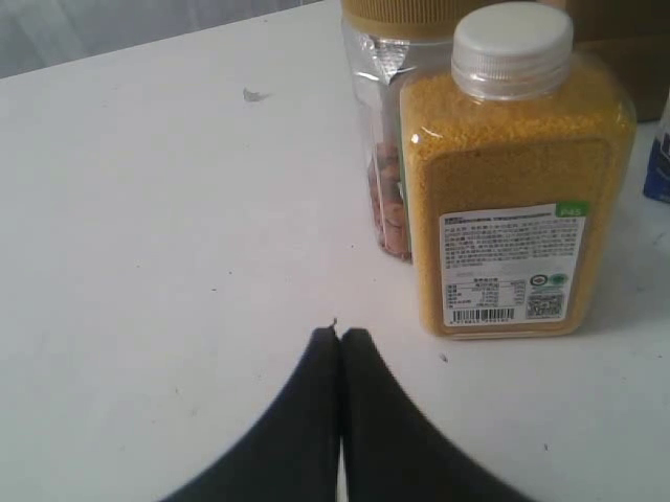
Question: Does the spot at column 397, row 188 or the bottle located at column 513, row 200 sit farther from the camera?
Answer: The spot at column 397, row 188, I'd say.

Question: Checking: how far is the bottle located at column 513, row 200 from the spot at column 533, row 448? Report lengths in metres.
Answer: Roughly 0.110 meters in a straight line.

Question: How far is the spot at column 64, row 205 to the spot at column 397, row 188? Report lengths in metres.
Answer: Looks like 0.292 meters.

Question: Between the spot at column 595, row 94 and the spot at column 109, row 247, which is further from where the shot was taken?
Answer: The spot at column 109, row 247 is the farther one.

